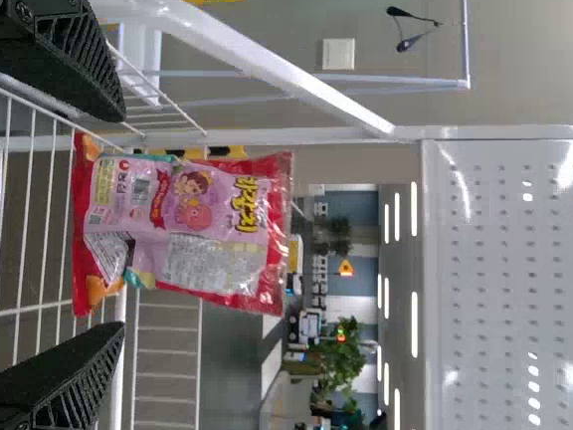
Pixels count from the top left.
The distance from the camera to the perforated panel located at <521, 286> comes out to 40.1cm.
Point <260, 37> sits 156.9cm from the camera.
As the crow flies, the perforated panel located at <521, 286> to point <164, 243> is 36.3cm.
The actual distance between point <530, 98> and point <260, 37> is close to 103.2cm.
In the real scene, point <430, 337> and point <568, 370> are separated by 13.7cm, point to point.
Point <164, 243> sits 37.1cm from the camera.
The vector from point <487, 17> to point <492, 263> has a length of 140.1cm.
Between point <568, 370> and point <487, 17>, the greater distance from the camera belongs to point <487, 17>.
